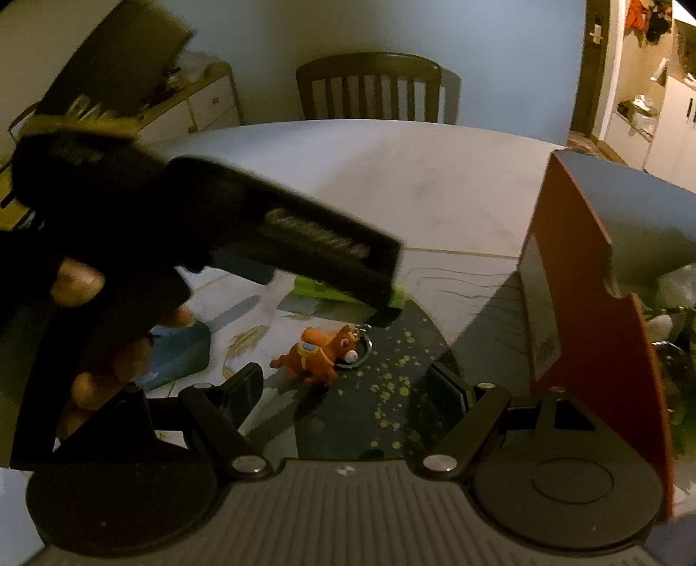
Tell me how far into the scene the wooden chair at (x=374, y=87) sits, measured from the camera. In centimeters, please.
It's roughly 88.7 centimeters from the lens.
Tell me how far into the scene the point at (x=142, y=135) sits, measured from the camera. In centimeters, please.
It's roughly 61.3 centimeters from the lens.
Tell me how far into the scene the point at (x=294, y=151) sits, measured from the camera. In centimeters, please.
It's roughly 39.8 centimeters from the lens.
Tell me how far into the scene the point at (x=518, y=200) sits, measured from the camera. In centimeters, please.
It's roughly 29.5 centimeters from the lens.
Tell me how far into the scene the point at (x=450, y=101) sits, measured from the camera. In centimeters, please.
It's roughly 94.4 centimeters from the lens.
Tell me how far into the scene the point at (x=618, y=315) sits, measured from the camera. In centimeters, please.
It's roughly 9.3 centimeters from the lens.
